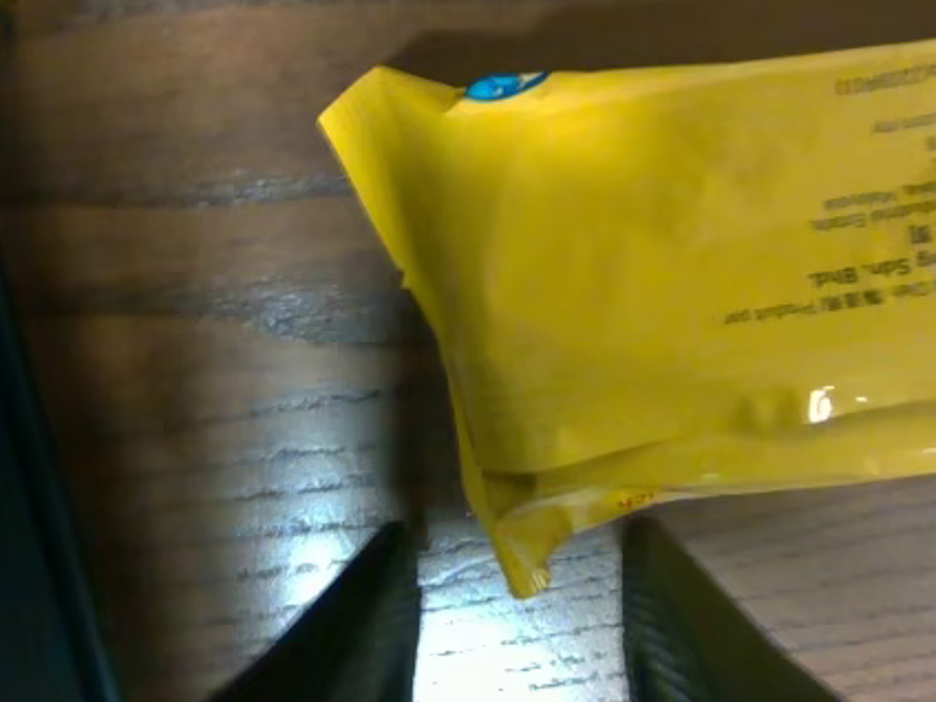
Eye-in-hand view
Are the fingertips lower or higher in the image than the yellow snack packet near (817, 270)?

In the image, the fingertips appear lower than the yellow snack packet near (817, 270).

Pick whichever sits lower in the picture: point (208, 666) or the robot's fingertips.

Point (208, 666) is lower in the picture.

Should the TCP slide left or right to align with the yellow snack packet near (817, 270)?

From what I can see, right.

